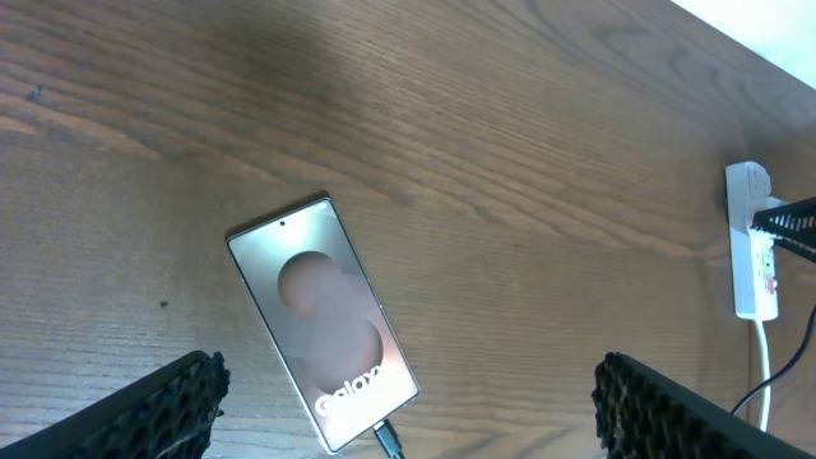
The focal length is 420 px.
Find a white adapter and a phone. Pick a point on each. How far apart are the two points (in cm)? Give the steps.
White adapter: at (752, 199), depth ≈ 53.4 cm
Phone: at (335, 343), depth ≈ 29.8 cm
Gap in the image plane ≈ 51.4 cm
Depth gap = 53.4 − 29.8 = 23.6 cm
Total distance = √(gap in the image plane² + depth gap²) = √(51.4² + 23.6²) = 56.6 cm
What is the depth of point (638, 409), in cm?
8.4
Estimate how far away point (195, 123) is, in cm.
27.5
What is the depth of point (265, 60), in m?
0.301
